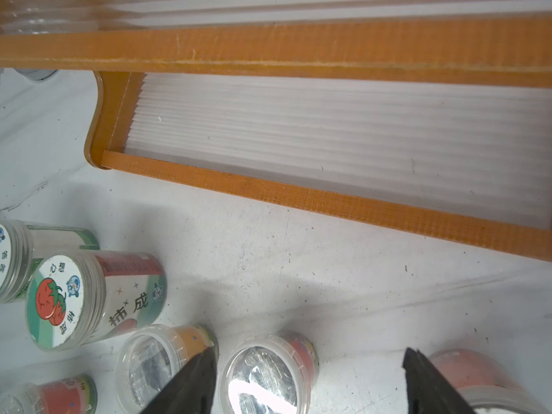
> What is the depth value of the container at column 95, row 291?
Estimated at 24.2 cm.
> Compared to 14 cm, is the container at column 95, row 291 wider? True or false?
False.
